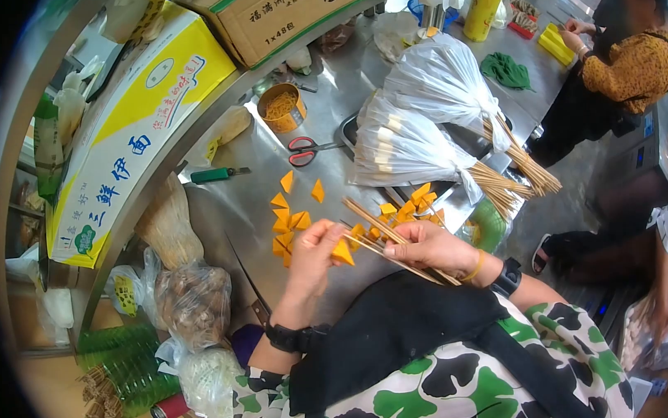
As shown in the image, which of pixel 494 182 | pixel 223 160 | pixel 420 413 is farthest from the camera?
pixel 223 160

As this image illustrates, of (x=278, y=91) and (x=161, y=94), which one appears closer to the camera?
(x=161, y=94)

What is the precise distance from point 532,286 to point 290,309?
0.338 meters

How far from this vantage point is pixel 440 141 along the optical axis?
0.432 meters

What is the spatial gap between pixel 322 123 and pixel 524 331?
623 mm

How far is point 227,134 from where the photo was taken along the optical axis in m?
0.672

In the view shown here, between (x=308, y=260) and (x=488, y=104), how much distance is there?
16.84 inches

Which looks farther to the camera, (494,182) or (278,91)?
(278,91)

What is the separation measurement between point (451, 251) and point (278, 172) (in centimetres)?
47.3

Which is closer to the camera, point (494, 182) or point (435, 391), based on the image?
point (435, 391)

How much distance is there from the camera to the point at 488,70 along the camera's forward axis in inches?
23.54

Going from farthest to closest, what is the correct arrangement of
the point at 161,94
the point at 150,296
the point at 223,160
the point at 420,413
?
the point at 223,160 > the point at 150,296 > the point at 161,94 > the point at 420,413

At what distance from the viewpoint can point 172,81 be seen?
0.935ft

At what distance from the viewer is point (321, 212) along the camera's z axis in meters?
0.599

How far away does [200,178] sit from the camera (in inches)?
26.23

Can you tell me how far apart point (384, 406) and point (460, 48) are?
0.553 meters

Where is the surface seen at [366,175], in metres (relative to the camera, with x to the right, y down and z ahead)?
(0.064, -0.067, 0.498)

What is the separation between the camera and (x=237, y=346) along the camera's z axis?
0.524 metres

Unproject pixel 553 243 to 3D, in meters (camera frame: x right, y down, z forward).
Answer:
(1.329, 0.206, 1.093)

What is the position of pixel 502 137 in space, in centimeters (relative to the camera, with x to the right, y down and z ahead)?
(31.9, -14.0, 39.2)

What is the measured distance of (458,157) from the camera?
43.6cm

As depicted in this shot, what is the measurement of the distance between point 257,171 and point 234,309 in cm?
38.6

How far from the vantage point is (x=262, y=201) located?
0.629 meters
